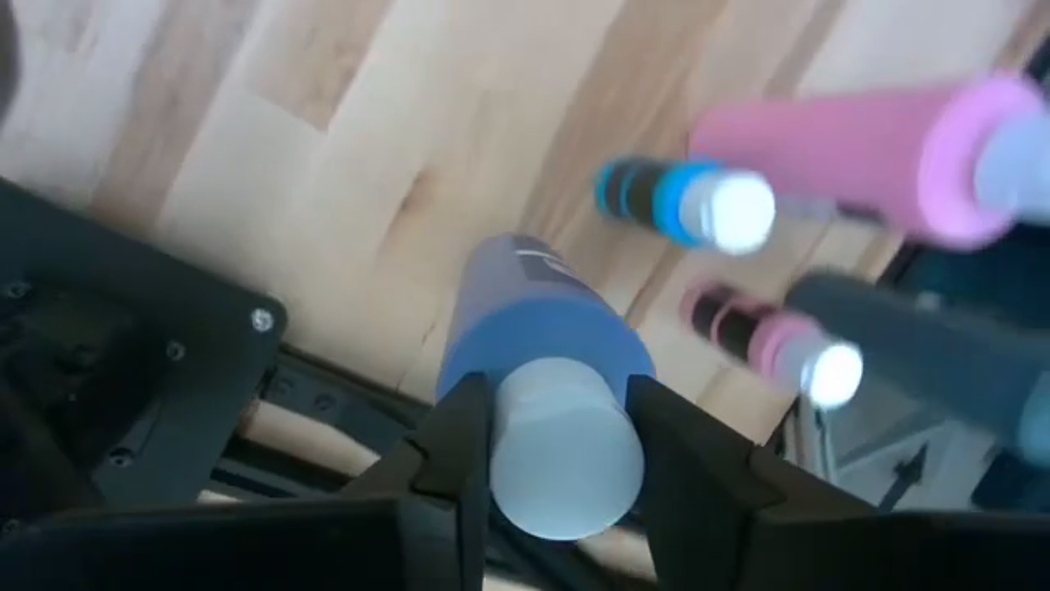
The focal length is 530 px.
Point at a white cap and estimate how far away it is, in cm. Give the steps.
Position in the image: (727, 214)
Edge pixels: (689, 187), (770, 227)
Apparent size = sqrt((770 - 689)^2 + (227 - 187)^2) = 90 px
Actual size: about 3.2 cm
Depth = focal length * actual size / apparent size = 530 * 3.2 / 90 = 18.8 cm
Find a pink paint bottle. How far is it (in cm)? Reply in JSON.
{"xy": [775, 339], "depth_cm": 23.3}
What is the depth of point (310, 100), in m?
0.229
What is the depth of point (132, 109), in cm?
21.4
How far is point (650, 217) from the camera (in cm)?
22.0
